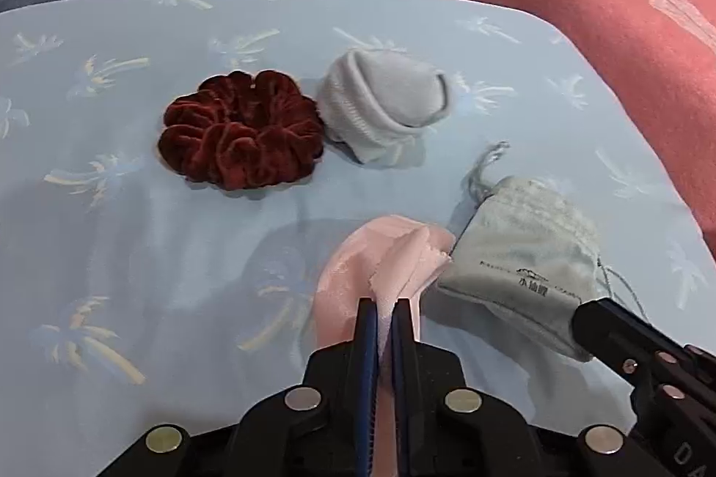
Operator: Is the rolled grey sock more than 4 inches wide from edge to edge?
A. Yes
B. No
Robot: B
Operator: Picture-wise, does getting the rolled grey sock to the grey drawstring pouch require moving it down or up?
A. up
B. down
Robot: B
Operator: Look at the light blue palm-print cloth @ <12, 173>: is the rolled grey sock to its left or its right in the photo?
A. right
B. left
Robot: A
